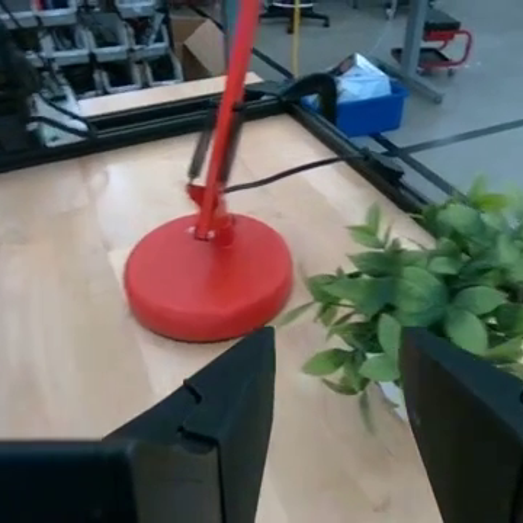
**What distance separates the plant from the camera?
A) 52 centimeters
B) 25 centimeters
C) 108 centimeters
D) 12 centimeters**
B

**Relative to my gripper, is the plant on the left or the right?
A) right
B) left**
A

